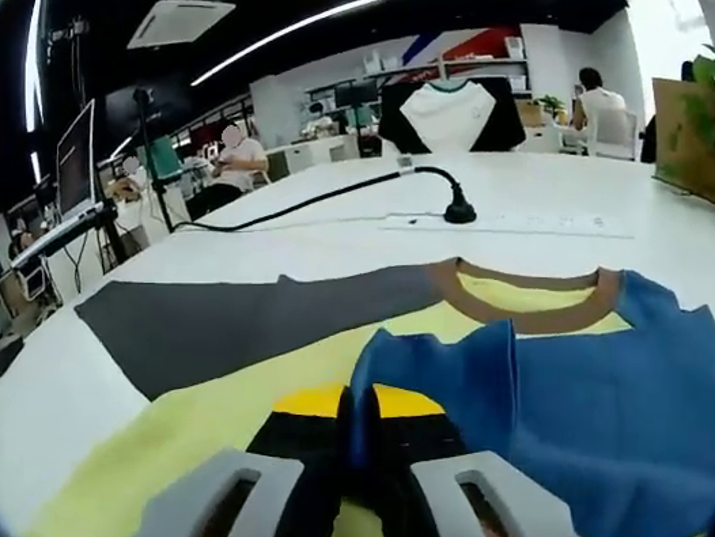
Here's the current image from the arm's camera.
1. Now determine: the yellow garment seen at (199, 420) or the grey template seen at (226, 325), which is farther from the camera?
The grey template.
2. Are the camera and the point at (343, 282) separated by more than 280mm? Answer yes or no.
No.
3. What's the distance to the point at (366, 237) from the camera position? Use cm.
30.1cm.
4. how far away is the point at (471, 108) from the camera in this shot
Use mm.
763mm.
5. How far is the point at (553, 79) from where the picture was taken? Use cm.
294.1cm.
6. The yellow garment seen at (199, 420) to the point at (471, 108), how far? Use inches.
38.7in.
